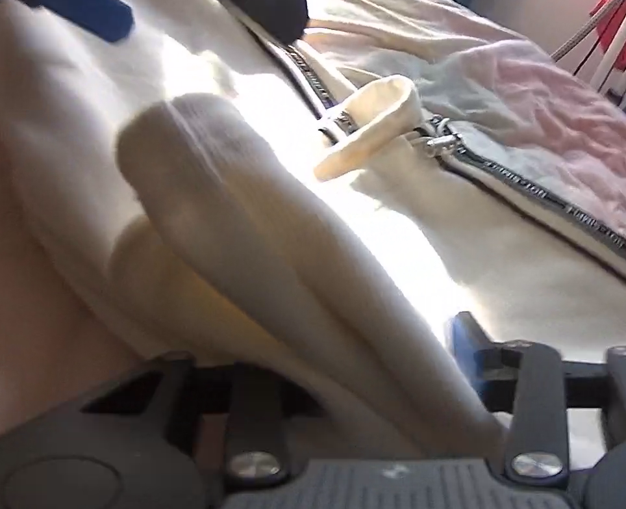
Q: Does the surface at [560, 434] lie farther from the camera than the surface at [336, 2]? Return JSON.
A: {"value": false}
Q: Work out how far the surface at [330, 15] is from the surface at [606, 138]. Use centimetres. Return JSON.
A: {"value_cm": 31.9}
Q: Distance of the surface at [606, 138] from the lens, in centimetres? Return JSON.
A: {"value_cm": 43.9}
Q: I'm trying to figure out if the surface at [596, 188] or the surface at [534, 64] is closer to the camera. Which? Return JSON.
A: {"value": "surface at [596, 188]"}
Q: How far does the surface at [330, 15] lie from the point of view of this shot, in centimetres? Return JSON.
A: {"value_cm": 41.8}
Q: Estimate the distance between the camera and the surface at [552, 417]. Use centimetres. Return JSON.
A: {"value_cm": 6.5}
